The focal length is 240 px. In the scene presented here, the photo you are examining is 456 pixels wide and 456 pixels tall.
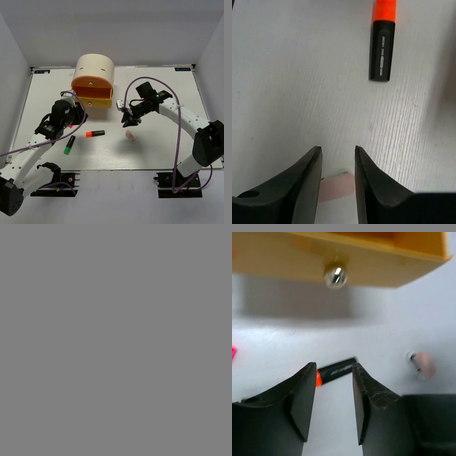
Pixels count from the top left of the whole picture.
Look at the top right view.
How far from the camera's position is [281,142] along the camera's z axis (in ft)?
0.947

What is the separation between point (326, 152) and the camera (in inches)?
11.27

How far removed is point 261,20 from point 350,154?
207 millimetres

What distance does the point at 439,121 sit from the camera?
28.9cm

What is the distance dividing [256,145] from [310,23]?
6.71 inches

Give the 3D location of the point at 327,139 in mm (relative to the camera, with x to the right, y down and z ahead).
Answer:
(-20, 34, 288)

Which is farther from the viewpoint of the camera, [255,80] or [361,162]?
[255,80]

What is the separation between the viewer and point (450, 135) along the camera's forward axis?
287mm

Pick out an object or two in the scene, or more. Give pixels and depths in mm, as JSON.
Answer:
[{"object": "pink eraser", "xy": [336, 185], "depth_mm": 244}]

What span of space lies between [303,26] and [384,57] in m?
0.114

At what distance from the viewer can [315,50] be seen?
0.304 meters

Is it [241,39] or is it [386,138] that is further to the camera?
[241,39]

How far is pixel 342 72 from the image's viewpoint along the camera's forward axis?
300mm

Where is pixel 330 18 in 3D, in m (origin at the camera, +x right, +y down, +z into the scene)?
(-0.017, -0.120, 0.310)

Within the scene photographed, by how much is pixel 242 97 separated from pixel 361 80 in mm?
151

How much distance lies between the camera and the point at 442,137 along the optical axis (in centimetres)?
28.6

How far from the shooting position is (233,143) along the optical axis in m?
0.289

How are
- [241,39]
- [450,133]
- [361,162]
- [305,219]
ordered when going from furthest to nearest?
1. [241,39]
2. [450,133]
3. [361,162]
4. [305,219]
